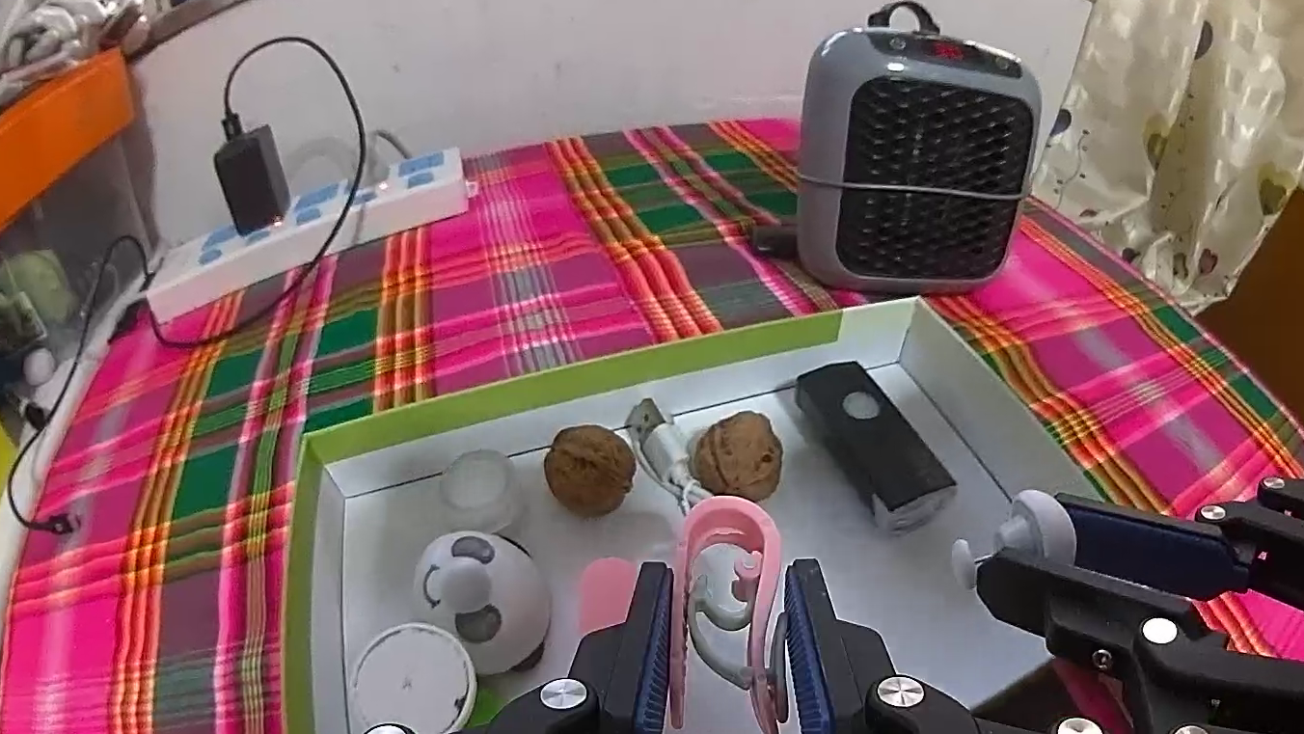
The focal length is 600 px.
sensor-to-panda-face toy seen at (479, 600) distance (mm):
146
depth reading for the white round lid seen at (412, 679) (mm):
116
deeper of the white tray seen at (932, 341) and the black flashlight seen at (874, 462):
white tray
the black flashlight seen at (874, 462) width across (mm):
29
the pink clip seen at (736, 533) depth (mm):
122
